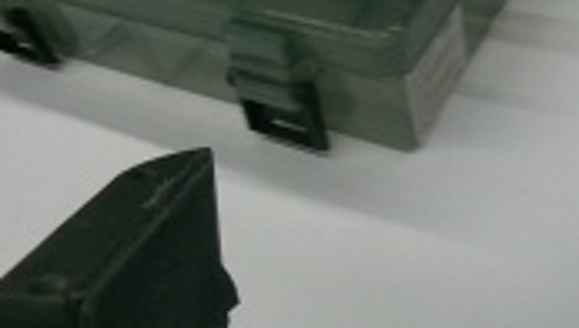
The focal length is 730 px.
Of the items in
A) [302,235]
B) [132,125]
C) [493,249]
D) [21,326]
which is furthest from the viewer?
[132,125]

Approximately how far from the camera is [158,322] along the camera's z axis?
81mm

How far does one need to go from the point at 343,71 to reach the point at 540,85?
0.07 m

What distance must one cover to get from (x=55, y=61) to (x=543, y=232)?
18.5 cm

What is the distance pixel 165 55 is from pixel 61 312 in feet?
0.60

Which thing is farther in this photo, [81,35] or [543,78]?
[81,35]

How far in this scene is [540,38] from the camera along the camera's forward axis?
0.23 m

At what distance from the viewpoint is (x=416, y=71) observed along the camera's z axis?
190mm

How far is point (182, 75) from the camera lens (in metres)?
0.25

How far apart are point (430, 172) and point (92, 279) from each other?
146mm

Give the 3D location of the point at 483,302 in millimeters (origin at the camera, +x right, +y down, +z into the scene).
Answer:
(48, 34, 174)

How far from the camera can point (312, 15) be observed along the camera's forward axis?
0.622ft

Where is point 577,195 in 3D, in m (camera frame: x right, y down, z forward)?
(0.077, 0.009, 0.185)

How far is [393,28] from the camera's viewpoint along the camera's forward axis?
0.18 metres

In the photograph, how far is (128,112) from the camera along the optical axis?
257mm

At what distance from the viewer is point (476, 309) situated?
17.3 cm

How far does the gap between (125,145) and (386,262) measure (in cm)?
10.0

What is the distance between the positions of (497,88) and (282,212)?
0.248 feet

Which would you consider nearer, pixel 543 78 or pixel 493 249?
pixel 493 249

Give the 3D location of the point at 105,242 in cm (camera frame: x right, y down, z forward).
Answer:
(-1.7, 0.8, 7.6)

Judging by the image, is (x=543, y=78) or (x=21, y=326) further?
(x=543, y=78)

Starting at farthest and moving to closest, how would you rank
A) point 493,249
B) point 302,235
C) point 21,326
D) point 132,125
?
point 132,125 → point 302,235 → point 493,249 → point 21,326

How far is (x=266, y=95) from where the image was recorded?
0.682ft
